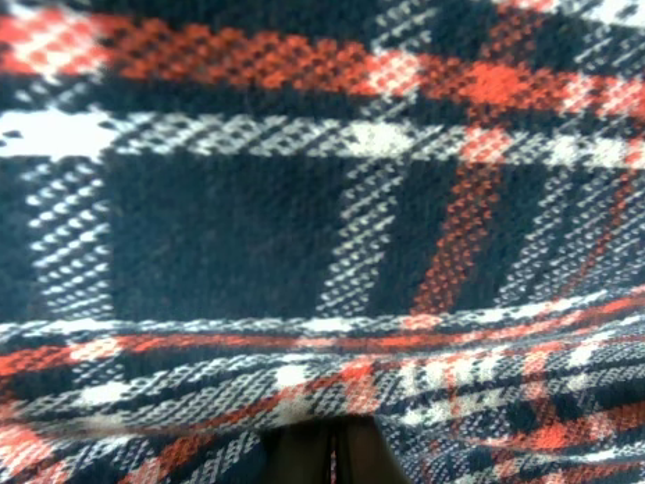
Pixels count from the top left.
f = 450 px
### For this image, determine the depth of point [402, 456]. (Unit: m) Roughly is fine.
0.08 metres

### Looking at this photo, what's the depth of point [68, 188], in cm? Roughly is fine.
4 centimetres

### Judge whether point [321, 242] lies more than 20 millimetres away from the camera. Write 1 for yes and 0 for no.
1

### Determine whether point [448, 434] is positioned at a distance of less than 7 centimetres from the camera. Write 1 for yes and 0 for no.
0

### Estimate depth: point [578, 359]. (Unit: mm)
93 millimetres

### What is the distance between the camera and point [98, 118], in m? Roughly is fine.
0.04 metres

